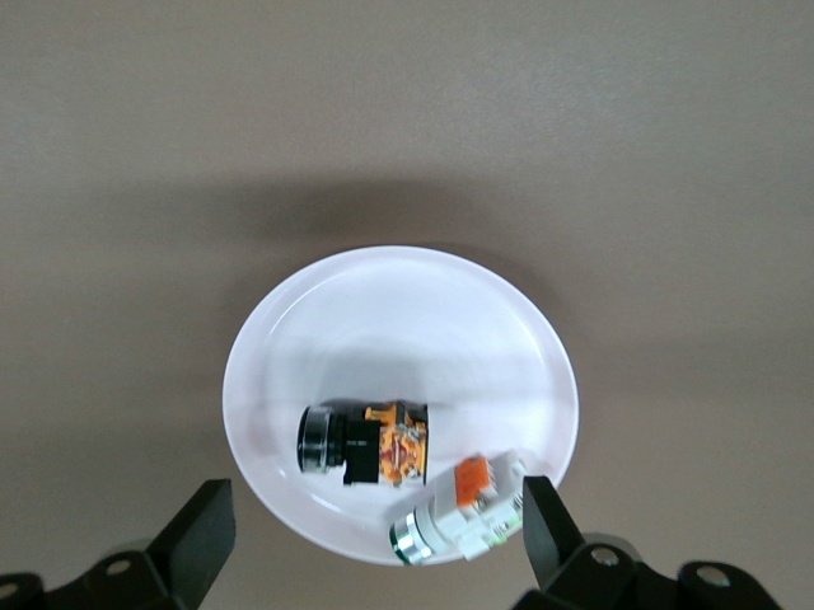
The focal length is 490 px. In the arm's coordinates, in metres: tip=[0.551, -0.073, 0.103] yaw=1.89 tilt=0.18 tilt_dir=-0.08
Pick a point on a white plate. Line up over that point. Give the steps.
White plate: pixel (386, 323)
Spot straight below the gripper: (401, 362)
Error right in the image ~ -0.007 m
Error up in the image ~ 0.022 m
Image right, in the arm's axes = (cos(yaw), sin(yaw)) = (cos(1.89), sin(1.89)) = (-0.314, 0.949)
Image up, in the arm's axes = (-sin(yaw), cos(yaw)) = (-0.949, -0.314)
Move = error right * image right + error up * image up = -0.007 * (-0.314, 0.949) + 0.022 * (-0.949, -0.314) = (-0.019, -0.014) m
Target = tip + move = (0.551, -0.073) + (-0.019, -0.014) = (0.532, -0.087) m
Distance to move = sqrt((-0.019)**2 + (-0.014)**2) = 0.024 m
Lined up already (within 0.02 m)? 0.024 >= 0.02, so no
